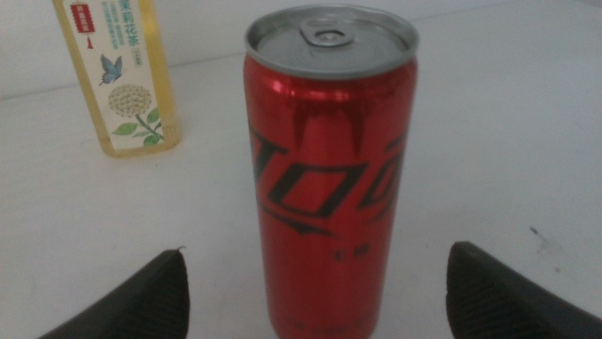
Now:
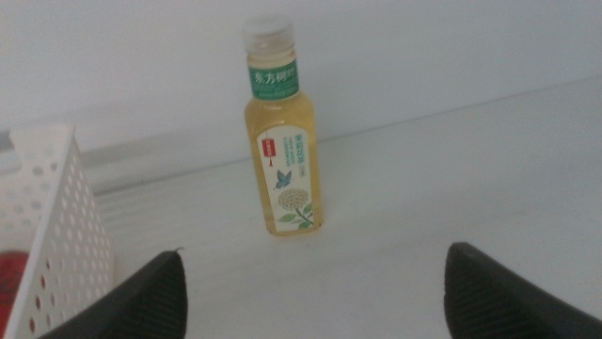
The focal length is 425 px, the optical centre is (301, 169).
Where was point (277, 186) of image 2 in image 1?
[105, 81]
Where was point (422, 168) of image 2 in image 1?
hidden
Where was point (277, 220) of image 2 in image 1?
[112, 133]
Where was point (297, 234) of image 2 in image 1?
[144, 155]
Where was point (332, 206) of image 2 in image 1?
[194, 124]
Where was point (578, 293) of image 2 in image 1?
[473, 191]
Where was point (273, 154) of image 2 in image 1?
[91, 30]
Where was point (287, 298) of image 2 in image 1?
[118, 225]
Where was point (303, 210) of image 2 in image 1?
[147, 118]
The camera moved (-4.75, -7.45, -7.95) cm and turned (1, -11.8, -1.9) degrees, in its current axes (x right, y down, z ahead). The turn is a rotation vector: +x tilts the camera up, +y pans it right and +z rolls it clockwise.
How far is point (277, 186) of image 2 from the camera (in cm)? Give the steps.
Same point in image 1: (105, 81)
Lens distortion: small
Corrected for the turn = (105, 81) rotated by (-1, 11.8, 1.9) degrees = (206, 90)
Shift in y = 90 − 186 = -96 px
Pixels from centre = 90 − 169 = -79 px
Depth = (focal length × move down − pixels from centre × move ahead) / shift = (425 × (-7.45) − (-79) × (-7.95)) / (-96) = (-3166.25 − 628.05) / (-96) = -3794.3 / (-96) = 39.5 cm
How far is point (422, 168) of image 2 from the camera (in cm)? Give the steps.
Same point in image 1: hidden, so can't triangulate
Depth by eye ≈ 50.1 cm
